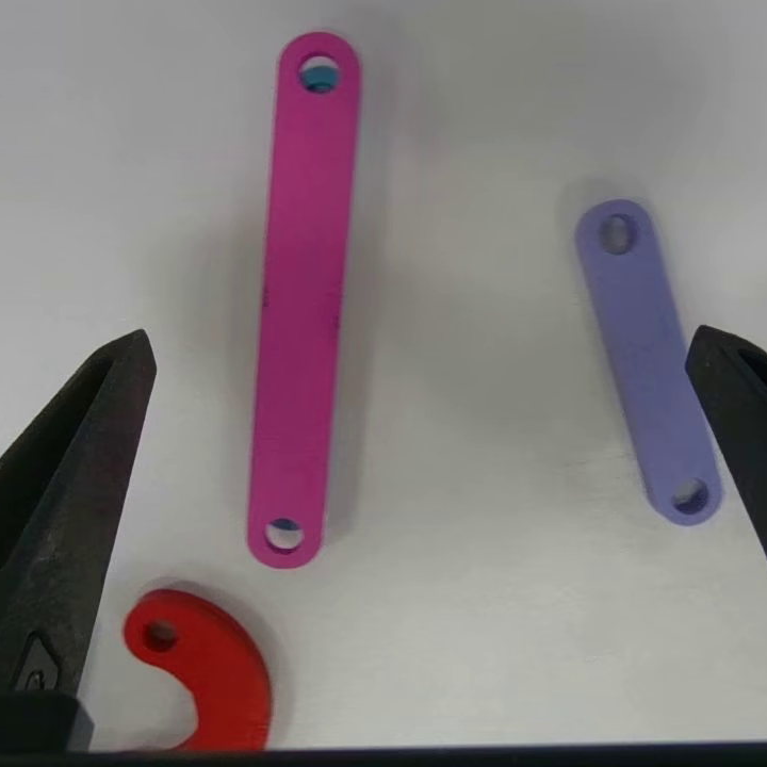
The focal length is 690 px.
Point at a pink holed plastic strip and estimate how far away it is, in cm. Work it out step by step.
Pixel: (317, 108)
Edge pixels: (262, 297), (341, 302)
Apparent span = √((341 - 262)² + (302 - 297)²) = 79 px
Actual span ≈ 1.9 cm
Depth = focal length × actual span / apparent span = 690 × 1.9 / 79 = 16.6 cm
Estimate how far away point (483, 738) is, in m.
0.197
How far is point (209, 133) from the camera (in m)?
0.175
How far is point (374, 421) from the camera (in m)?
0.184
